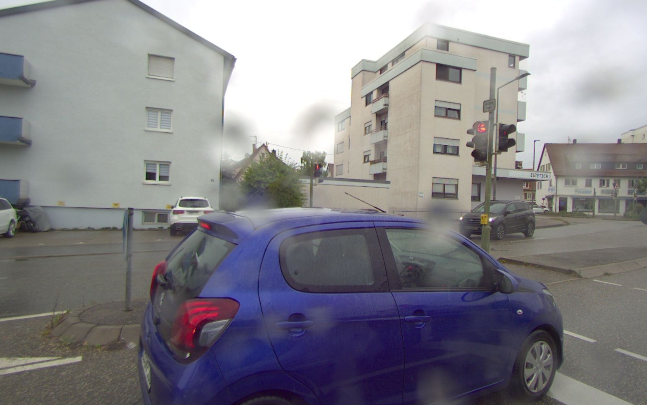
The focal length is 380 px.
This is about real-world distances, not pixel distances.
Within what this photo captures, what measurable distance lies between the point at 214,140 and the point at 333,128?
33.0 m

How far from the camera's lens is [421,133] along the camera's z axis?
29.4 m

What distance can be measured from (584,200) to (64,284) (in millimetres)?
76999

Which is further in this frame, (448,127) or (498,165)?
(498,165)

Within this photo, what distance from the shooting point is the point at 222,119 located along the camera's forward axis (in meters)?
21.0

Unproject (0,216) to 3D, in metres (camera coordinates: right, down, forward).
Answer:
(-11.23, 0.45, 13.31)

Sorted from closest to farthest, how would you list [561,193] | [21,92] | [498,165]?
[21,92] < [498,165] < [561,193]

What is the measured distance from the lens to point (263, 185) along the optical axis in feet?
58.0

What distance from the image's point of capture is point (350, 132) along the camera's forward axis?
41.7m

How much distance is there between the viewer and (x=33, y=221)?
1692cm

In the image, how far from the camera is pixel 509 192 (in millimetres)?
34568

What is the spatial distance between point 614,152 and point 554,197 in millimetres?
13325

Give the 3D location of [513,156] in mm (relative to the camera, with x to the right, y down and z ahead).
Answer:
(17205, -4025, 34638)

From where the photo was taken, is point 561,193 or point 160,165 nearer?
point 160,165

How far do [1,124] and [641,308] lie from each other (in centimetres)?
2564

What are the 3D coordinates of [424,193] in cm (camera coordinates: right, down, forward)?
(782, -65, 2953)

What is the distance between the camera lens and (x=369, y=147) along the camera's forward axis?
37.1 metres

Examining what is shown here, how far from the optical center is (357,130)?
3969 cm

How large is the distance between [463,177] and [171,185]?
2202 centimetres

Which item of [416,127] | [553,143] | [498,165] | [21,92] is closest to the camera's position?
[21,92]

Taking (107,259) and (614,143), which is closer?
(107,259)

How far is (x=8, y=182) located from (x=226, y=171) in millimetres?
45755

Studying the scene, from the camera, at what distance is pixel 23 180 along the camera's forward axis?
57.8 ft
